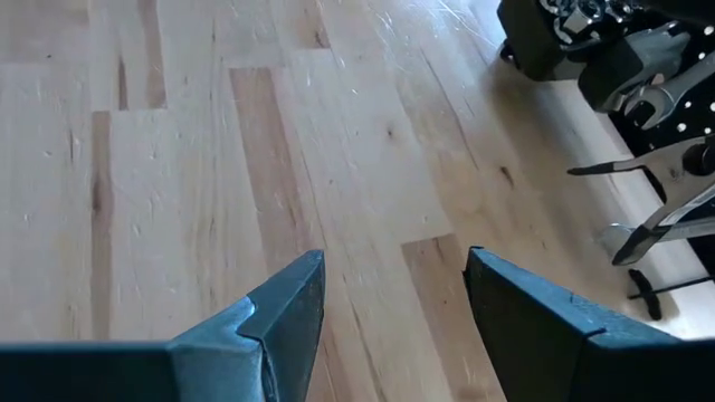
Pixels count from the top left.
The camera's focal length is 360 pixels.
**How far does the surface at x=41, y=31 lie from the point of view of this shot? (Unit: cm) A rough figure will do.**
24 cm

**What's the camera depth reading for the surface at x=494, y=270? (Unit: cm) A rough figure will do.**
9 cm

**Estimate the camera's range to the surface at x=429, y=208. (Unit: cm) A rough figure will do.**
26 cm

**Distance of the surface at x=362, y=21 from the lens? (Unit: cm) A rough figure will do.**
34 cm

**Between the surface at x=145, y=170 and the surface at x=170, y=145, how far is it? (Unit: cm) A rough figure will do.**
2 cm

**Checking: how far is the surface at x=170, y=145 from my camera right now? (Unit: cm) A rough figure will do.**
23 cm

**Kindly provide the distance between the surface at x=494, y=270 and the surface at x=429, y=208. (Unit: cm) A rough figure will do.**
18 cm

**Guess how far the surface at x=145, y=170 is from the lens. (Unit: cm) A rough figure will do.**
22 cm

